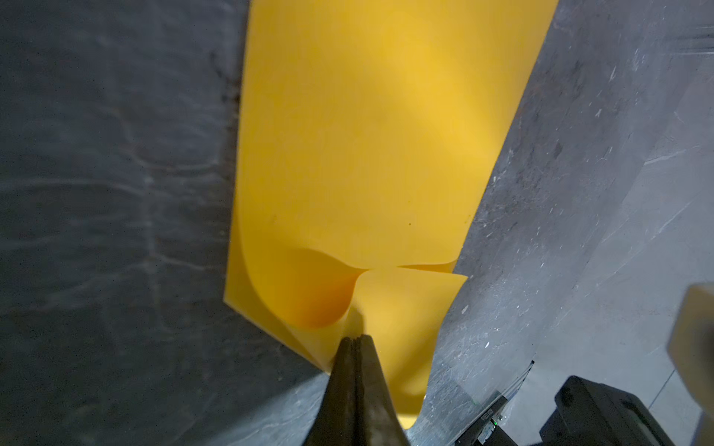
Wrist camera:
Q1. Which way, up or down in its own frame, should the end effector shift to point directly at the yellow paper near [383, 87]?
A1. To aim directly at the yellow paper near [383, 87], the end effector must shift, in its own frame, up.

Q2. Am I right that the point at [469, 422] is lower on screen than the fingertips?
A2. Yes.

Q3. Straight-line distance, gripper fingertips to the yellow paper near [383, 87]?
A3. Measured at the fingertips, my distance to the yellow paper is 8.6 cm.

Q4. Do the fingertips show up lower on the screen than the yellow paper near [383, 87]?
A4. Yes.

